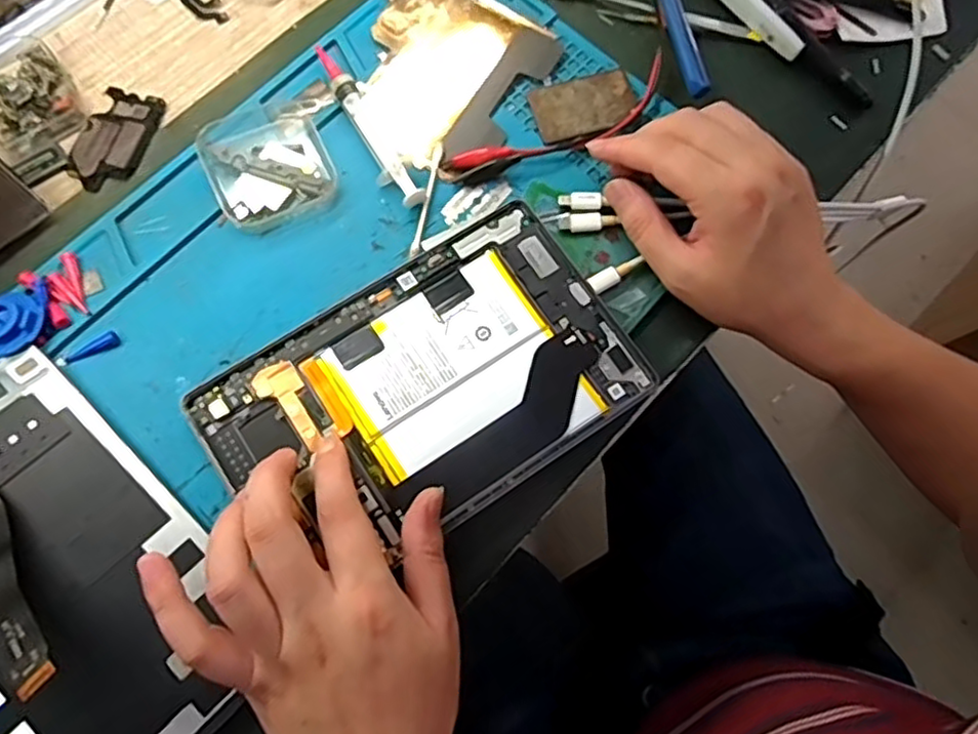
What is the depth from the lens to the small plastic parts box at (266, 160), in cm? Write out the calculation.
Edge pixels: (236, 111), (287, 220)
Real size across the line of sight: about 6.6 cm
Size in the image = sqrt((287 - 236)^2 + (220 - 111)^2) = 120 px
Focal length: about 680 px
Distance from the camera = focal length * real size / size in the image = 680 * 6.6 / 120 = 37.4 cm
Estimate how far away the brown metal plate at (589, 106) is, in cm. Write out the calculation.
Edge pixels: (534, 119), (635, 94)
Real size across the line of sight: about 6.1 cm
Size in the image = sqrt((635 - 534)^2 + (119 - 94)^2) = 104 px
Distance from the camera = focal length * real size / size in the image = 680 * 6.1 / 104 = 39.9 cm
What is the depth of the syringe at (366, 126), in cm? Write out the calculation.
Edge pixels: (318, 46), (418, 205)
Real size across the line of sight: about 10.5 cm
Size in the image = sqrt((418 - 318)^2 + (205 - 46)^2) = 188 px
Distance from the camera = focal length * real size / size in the image = 680 * 10.5 / 188 = 38.0 cm
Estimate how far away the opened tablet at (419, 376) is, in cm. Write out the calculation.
Edge pixels: (232, 490), (586, 280)
Real size across the line of sight: about 20.9 cm
Size in the image = sqrt((586 - 232)^2 + (490 - 280)^2) = 412 px
Distance from the camera = focal length * real size / size in the image = 680 * 20.9 / 412 = 34.5 cm
